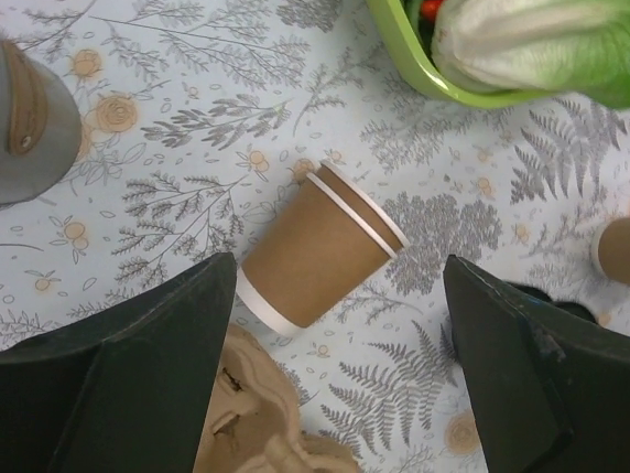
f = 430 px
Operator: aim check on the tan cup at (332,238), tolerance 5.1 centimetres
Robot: No
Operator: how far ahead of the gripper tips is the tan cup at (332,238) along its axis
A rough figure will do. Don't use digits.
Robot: Eight centimetres
